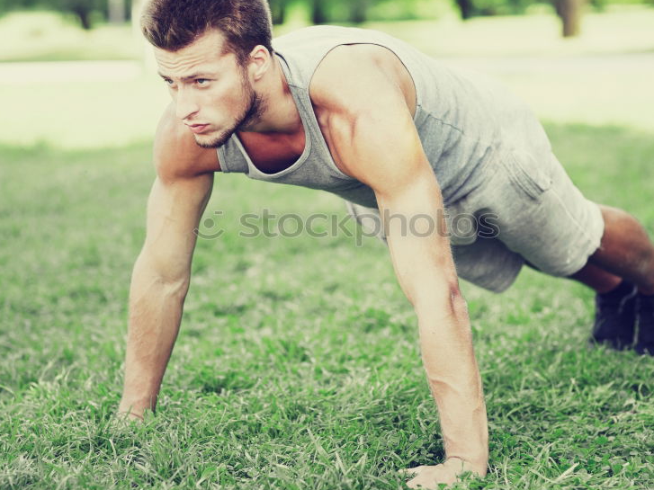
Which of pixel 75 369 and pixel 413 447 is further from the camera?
pixel 75 369

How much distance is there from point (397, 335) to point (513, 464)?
126cm

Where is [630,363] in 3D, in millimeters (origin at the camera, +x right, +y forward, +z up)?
(1116, 3381, -437)

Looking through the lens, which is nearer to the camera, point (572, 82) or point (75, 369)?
point (75, 369)

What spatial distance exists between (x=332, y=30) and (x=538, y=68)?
13450mm

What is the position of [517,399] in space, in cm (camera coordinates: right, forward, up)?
(64, 311, -52)

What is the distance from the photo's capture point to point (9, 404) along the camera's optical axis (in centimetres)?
322

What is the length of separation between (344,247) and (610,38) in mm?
21076

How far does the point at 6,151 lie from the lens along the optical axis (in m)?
9.06

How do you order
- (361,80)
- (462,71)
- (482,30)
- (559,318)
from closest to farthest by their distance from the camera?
(361,80) → (462,71) → (559,318) → (482,30)

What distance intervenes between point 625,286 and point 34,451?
2.25 metres

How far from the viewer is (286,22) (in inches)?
1308

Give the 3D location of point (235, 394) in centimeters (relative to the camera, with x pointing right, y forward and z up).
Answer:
(-32, 323, -52)

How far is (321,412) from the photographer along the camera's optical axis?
3.03 meters

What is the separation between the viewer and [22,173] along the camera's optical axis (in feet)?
25.9

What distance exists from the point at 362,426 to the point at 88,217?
3863 mm

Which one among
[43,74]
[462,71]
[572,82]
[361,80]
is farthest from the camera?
[43,74]

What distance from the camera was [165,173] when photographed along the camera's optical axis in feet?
9.42

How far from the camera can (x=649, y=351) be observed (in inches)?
139

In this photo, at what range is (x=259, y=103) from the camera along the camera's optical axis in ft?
8.50

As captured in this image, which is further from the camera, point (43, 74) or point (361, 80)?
point (43, 74)

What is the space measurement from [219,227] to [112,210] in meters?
0.95

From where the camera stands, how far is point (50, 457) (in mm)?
2725
